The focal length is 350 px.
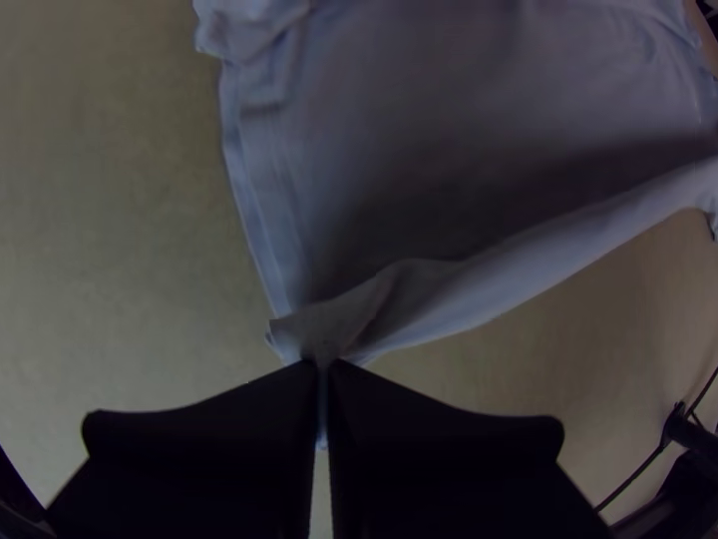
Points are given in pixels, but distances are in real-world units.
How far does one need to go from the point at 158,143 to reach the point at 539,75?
0.744 ft

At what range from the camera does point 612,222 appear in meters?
0.178

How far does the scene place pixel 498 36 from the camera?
160 millimetres

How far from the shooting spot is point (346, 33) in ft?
0.478

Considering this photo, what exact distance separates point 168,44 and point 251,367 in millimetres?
190

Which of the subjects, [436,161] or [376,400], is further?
[436,161]

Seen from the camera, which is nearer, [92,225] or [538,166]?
[92,225]

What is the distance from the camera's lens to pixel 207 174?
15.5 centimetres

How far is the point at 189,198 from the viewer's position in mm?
155

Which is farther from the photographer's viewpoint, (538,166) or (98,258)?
(538,166)

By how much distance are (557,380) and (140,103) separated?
303mm

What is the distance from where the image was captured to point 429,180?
6.70 inches

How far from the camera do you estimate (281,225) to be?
0.160 m

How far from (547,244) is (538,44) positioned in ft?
0.427

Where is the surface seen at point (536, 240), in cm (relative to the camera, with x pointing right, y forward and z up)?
(9.7, 17.1, 1.6)

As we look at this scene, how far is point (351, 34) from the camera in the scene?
0.146 meters

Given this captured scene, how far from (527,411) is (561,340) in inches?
1.97

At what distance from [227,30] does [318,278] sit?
0.465ft

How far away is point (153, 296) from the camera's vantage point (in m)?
0.155

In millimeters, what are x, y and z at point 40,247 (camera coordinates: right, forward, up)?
(-190, 141, 15)

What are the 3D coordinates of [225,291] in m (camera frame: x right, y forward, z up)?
(-0.065, 0.162, -0.011)
